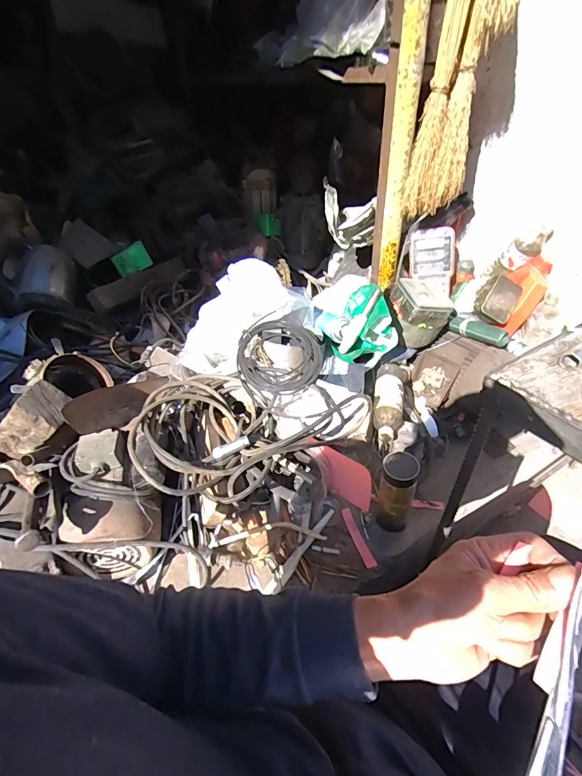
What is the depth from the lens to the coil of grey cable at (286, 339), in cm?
90.3
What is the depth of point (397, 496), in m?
0.715
